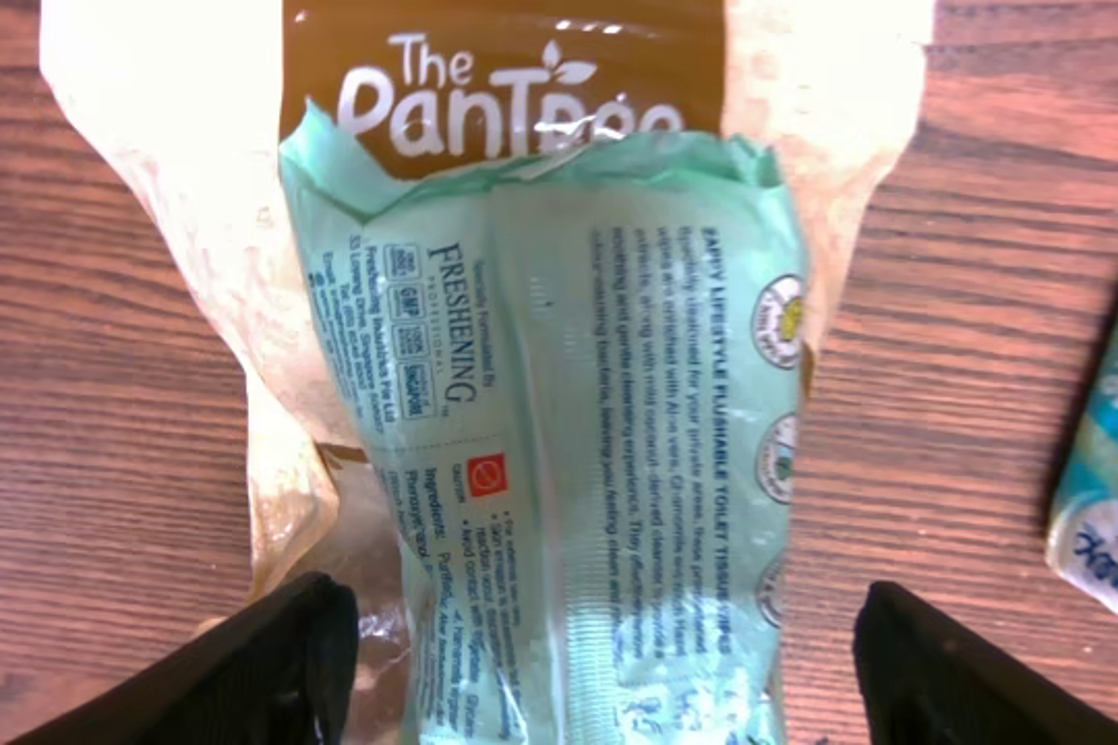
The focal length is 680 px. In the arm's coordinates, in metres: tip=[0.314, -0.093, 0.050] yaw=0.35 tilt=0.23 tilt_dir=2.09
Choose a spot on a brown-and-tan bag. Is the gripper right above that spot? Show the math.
Brown-and-tan bag: pixel (514, 83)
Where the gripper would land: (591, 612)
Offset right in the picture: about -0.013 m
Offset up in the picture: about 0.074 m
Picture right, in the arm's axes = (cos(yaw), sin(yaw)) = (cos(0.35), sin(0.35)) = (0.939, 0.343)
Picture up, in the arm's axes = (-sin(yaw), cos(yaw)) = (-0.343, 0.939)
Move = offset right * picture right + offset up * picture up = -0.013 * (0.939, 0.343) + 0.074 * (-0.343, 0.939) = (-0.038, 0.065) m
Goal = tip + move = (0.314, -0.093) + (-0.038, 0.065) = (0.276, -0.028) m
Distance to move = sqrt((-0.038)^2 + 0.065^2) = 0.075 m
Lined up (within 0.02 m)? 0.075 >= 0.02, so no
